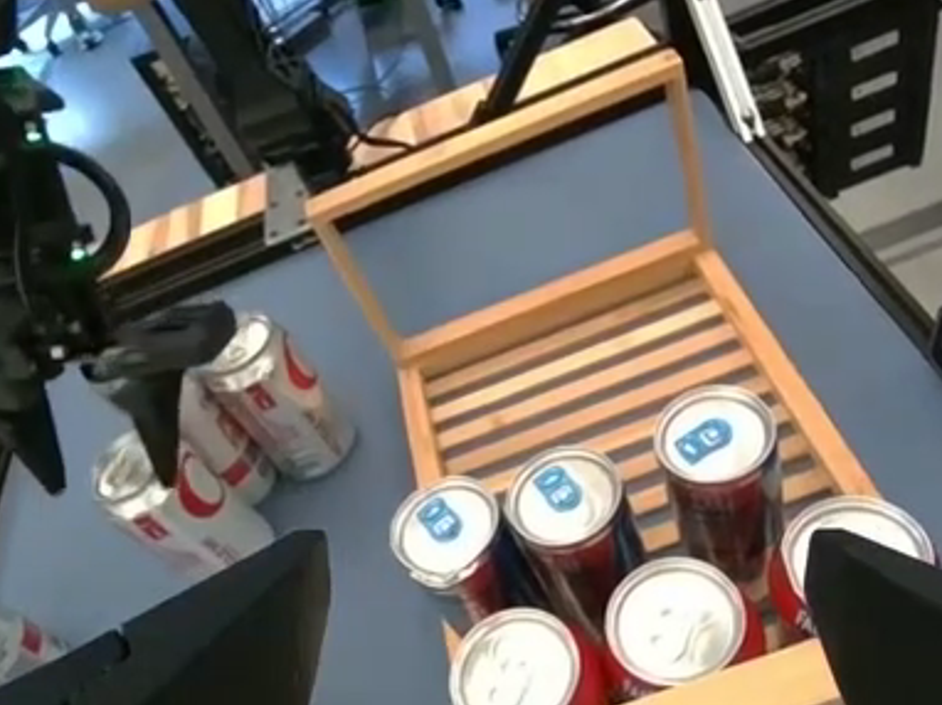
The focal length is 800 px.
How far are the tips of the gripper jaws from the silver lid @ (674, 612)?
About 22.1 cm.
